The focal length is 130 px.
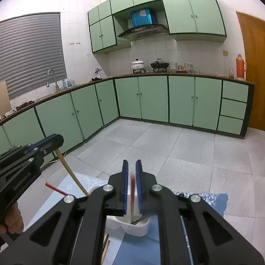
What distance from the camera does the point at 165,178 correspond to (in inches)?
39.92

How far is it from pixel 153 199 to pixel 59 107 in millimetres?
1523

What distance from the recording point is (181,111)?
162.2cm

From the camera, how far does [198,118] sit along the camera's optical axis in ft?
4.99

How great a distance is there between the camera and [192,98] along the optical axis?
1453mm

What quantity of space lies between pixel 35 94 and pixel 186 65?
2164 mm

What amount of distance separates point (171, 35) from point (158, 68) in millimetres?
591

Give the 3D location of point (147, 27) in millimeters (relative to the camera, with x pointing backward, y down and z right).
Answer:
(-1318, -1497, 217)

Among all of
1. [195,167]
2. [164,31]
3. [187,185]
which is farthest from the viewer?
[164,31]

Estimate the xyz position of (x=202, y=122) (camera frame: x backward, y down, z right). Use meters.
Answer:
(-1.524, -0.131, 0.951)

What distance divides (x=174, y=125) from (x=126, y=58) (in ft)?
5.38

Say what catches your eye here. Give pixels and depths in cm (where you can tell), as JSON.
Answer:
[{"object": "pale tiled floor", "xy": [171, 146], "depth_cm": 138.7}, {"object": "blue patterned cloth", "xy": [208, 201]}, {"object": "red-topped utensil", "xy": [132, 196]}, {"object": "white container", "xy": [140, 227], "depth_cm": 18.9}]

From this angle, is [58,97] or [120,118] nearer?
[58,97]

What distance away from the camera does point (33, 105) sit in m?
1.01

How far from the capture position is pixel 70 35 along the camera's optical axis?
152.5 cm

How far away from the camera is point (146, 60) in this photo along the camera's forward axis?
202.3 centimetres

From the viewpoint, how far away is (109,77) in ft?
6.59

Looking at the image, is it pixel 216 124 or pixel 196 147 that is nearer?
pixel 196 147
